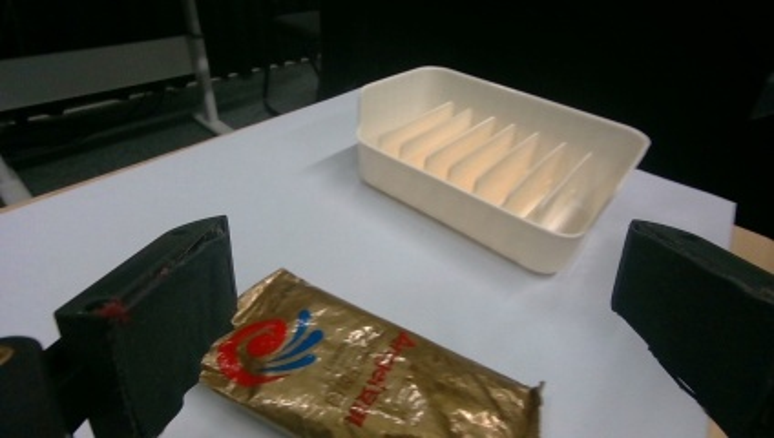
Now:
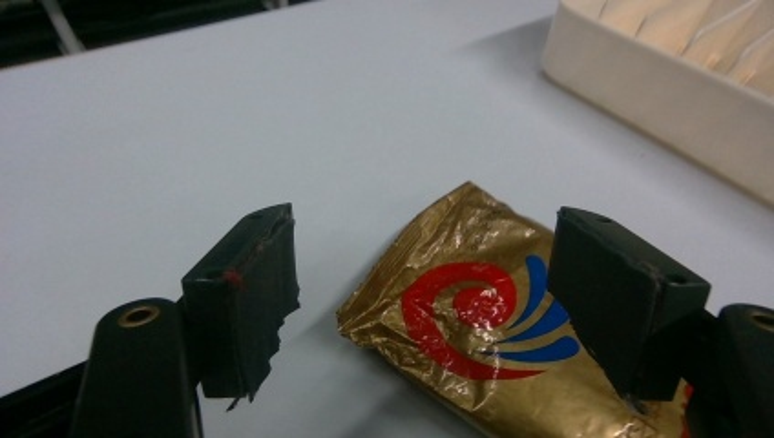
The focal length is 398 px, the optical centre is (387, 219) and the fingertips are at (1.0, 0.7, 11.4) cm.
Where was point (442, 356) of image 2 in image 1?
[235, 376]
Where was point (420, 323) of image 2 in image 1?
[227, 359]
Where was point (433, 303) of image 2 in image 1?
[237, 346]
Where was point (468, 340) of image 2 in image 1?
[251, 364]
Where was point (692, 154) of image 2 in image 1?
[453, 226]
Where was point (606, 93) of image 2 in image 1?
[398, 192]
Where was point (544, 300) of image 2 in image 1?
[303, 335]
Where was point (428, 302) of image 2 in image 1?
[234, 346]
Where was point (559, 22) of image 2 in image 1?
[360, 149]
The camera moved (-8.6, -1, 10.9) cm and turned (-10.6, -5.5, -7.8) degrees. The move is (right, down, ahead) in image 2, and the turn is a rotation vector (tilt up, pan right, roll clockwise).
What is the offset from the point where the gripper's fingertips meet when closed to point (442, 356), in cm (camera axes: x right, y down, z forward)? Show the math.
In image 1: (235, 376)
Lens distortion: small
Corrected for the turn = (235, 376) rotated by (10.6, 5.5, 7.8) degrees = (270, 275)
Parallax in x = 270 - 442 = -172 px
Pixels from centre = 270 - 387 = -117 px
Depth = (focal length * move right - pixels from centre * move ahead) / parallax = (398 * (-8.6) - (-117) * 10.9) / (-172) = (-3422.8 - (-1275.3)) / (-172) = -2147.5 / (-172) = 12.5 cm
Right of the camera = (x - centre x) * depth / focal length = (442 - 387) * 12.5 / 398 = 1.7 cm
Down from the camera = (y - centre y) * depth / focal length = (356 - 219) * 12.5 / 398 = 4.3 cm
From the fingertips = (right, down, depth) - fingertips = (1.7, 4.3, 12.5) - (1.0, 0.7, 11.4) = (0.7, 3.6, 1.1) cm
Between the fingers? no
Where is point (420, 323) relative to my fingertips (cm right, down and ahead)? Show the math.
In image 1: (227, 359)
Lens distortion: small
Corrected for the turn = (227, 359) rotated by (10.6, 5.5, 7.8) degrees = (264, 259)
Parallax in x = 264 - 420 = -156 px
Pixels from centre = 264 - 387 = -123 px
Depth = (focal length * move right - pixels from centre * move ahead) / parallax = (398 * (-8.6) - (-123) * 10.9) / (-156) = (-3422.8 - (-1340.7)) / (-156) = -2082.1 / (-156) = 13.3 cm
Right of the camera = (x - centre x) * depth / focal length = (420 - 387) * 13.3 / 398 = 1.1 cm
Down from the camera = (y - centre y) * depth / focal length = (323 - 219) * 13.3 / 398 = 3.5 cm
From the fingertips = (right, down, depth) - fingertips = (1.1, 3.5, 13.3) - (1.0, 0.7, 11.4) = (0.1, 2.8, 1.9) cm
Between the fingers? no
